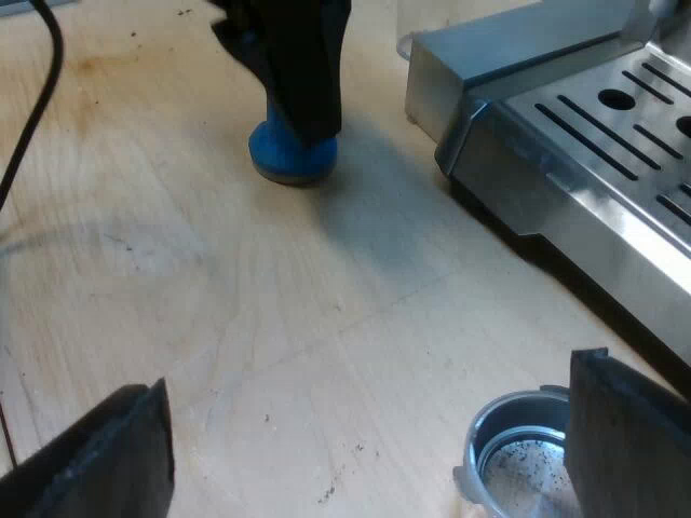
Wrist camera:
Question: Find the depth of the surface at x=361, y=97. Roughly is fine.
Answer: 44 cm

Question: Please tell me whether the slotted drip tray at x=615, y=130 or the round metal holder at x=516, y=459 is farther from the camera.
Answer: the slotted drip tray

Question: what depth is the tamper at x=292, y=157 at
Roughly is fine.
Answer: 36 cm

Question: Checking: how far is the brushed-steel espresso machine at x=486, y=76 from my camera right now? Roughly is fine.
Answer: 37 cm

Question: What distance separates the surface at x=461, y=93 from the round metal holder at x=516, y=459? Roughly is fine.
Answer: 20 cm

Question: For this image, determine the depth of the surface at x=461, y=93. Roughly is fine.
Answer: 36 cm

